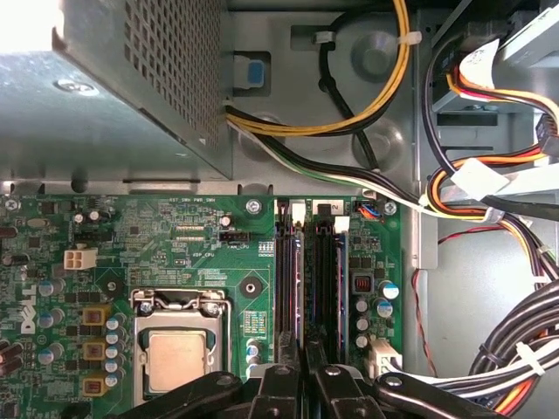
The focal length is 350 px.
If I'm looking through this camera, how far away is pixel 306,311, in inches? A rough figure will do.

Approx. 7 inches.

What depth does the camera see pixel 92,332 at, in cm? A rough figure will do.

Approx. 18 centimetres.

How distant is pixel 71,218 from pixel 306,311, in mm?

Approx. 136 millimetres.

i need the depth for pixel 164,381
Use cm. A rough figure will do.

Approx. 18 centimetres.

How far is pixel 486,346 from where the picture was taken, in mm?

Approx. 142 millimetres.

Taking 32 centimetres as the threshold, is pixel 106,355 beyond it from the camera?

No.

